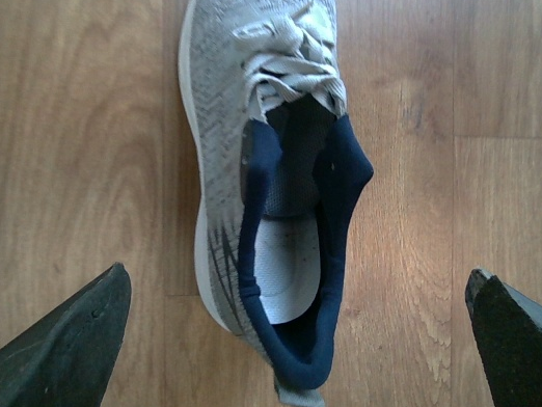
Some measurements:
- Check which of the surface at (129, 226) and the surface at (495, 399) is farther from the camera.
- The surface at (129, 226), I'd say.
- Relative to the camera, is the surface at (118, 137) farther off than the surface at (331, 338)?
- Yes
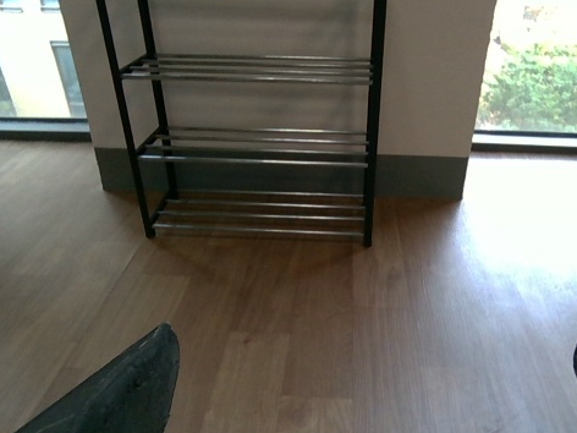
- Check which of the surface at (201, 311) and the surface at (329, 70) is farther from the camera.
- The surface at (329, 70), I'd say.
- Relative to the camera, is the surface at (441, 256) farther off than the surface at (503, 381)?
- Yes
